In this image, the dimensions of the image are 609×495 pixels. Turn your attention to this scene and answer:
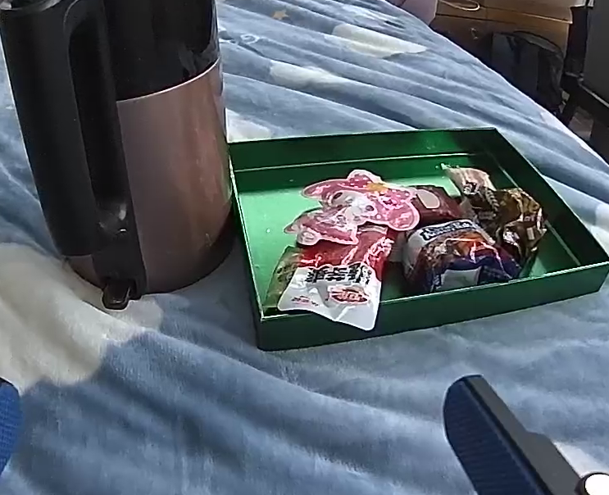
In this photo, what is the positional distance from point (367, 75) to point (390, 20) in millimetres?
382

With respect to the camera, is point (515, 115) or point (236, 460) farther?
point (515, 115)

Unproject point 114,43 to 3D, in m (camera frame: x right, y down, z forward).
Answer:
(-0.098, -0.108, 0.237)

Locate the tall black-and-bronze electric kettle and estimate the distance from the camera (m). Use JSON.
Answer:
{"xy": [128, 128], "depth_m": 0.272}

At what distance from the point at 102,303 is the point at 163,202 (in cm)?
8.9

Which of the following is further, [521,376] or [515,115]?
[515,115]

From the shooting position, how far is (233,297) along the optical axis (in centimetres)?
36.0

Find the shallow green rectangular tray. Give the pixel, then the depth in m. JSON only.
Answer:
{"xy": [420, 320], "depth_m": 0.340}

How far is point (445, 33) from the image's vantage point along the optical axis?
5.293 feet

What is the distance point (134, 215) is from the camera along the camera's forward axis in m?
0.309

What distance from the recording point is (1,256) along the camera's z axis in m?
0.348

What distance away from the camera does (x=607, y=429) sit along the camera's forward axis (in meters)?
0.279

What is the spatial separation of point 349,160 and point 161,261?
234 millimetres

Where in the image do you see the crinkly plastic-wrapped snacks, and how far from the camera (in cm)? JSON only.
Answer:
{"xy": [456, 256], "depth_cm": 34.5}

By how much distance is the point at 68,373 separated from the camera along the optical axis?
28.2 cm

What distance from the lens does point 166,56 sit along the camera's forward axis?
26.1cm

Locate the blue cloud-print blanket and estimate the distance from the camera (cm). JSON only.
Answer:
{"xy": [214, 472], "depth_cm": 25.1}

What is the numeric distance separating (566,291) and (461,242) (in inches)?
4.20

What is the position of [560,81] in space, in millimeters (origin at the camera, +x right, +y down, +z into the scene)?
(904, -556, 1527)

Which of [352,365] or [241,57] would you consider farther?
[241,57]

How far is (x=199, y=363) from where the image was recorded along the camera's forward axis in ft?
0.967
